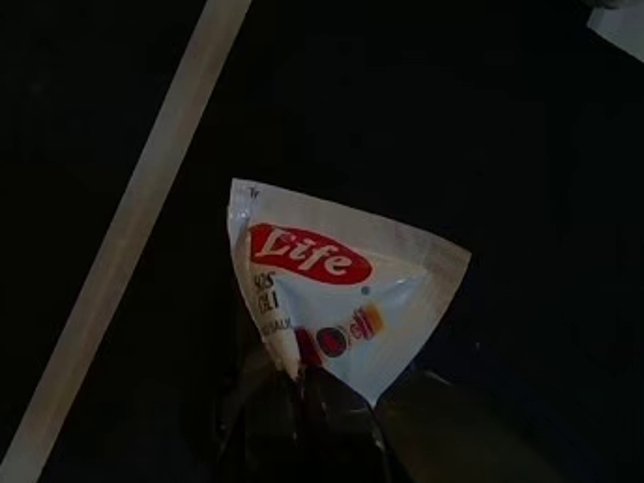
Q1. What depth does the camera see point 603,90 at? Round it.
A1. around 65 centimetres

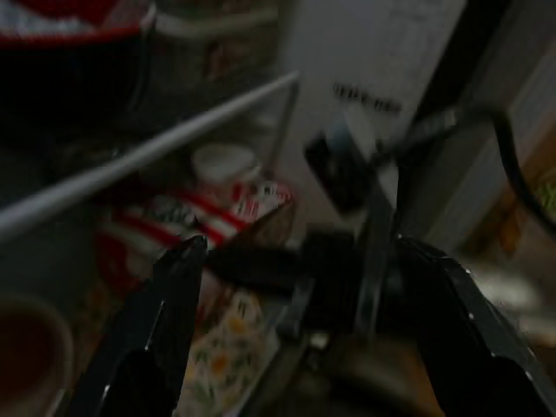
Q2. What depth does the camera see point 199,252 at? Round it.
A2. around 10 centimetres

